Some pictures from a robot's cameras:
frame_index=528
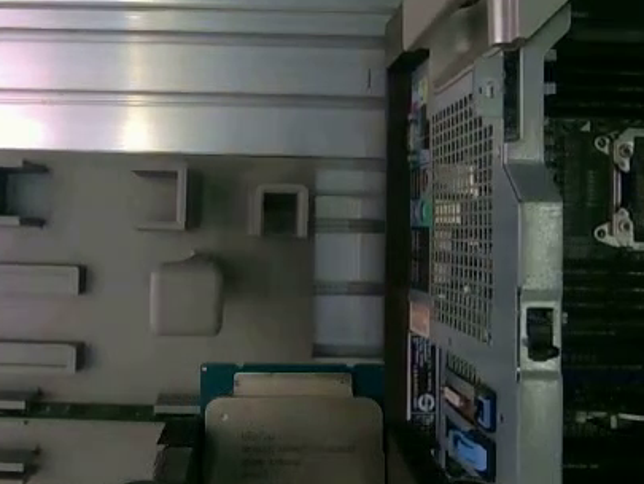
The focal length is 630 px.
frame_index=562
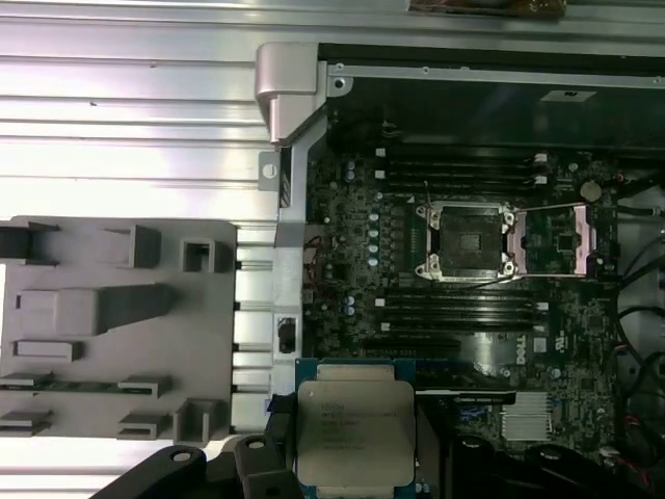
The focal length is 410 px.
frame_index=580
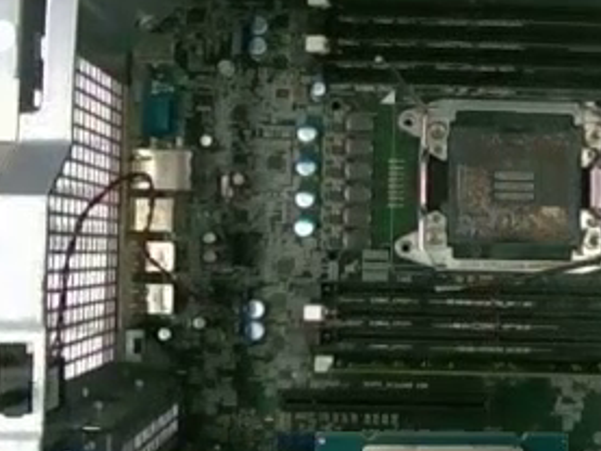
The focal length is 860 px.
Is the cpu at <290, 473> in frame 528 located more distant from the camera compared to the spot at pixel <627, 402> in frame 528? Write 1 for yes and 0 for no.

0

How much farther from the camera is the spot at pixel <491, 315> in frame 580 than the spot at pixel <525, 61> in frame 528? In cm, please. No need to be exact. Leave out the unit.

12

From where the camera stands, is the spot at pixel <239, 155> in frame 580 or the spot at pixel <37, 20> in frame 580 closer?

spot at pixel <37, 20> in frame 580

